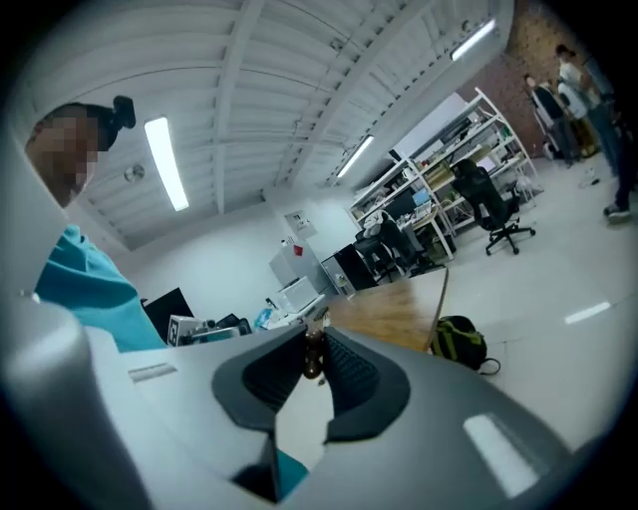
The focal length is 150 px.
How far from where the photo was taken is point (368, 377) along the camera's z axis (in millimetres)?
57

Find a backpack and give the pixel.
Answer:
[460,342]

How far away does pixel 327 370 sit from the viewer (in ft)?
0.299

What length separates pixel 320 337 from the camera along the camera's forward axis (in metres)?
0.095

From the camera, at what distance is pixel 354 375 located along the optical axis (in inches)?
2.65

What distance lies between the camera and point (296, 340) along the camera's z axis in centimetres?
8.7
